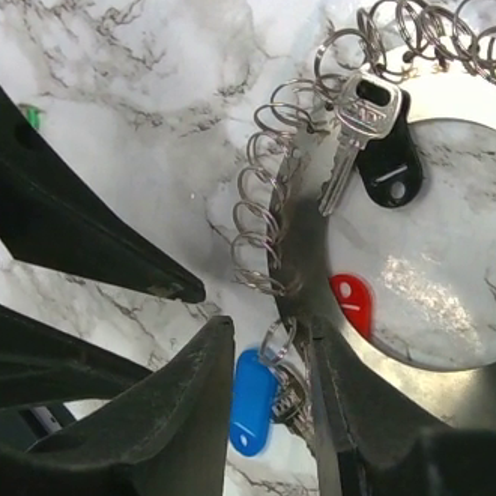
<question>Which is farther from the gripper's fingertips, the red tag or the silver key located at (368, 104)?</question>
<answer>silver key</answer>
<question>Looking from the red tag in the image, is the small dark oval clip up or down?</question>
<answer>up</answer>
<question>Seen in this image, does the small dark oval clip lie right or left of the gripper?</question>
<answer>right</answer>
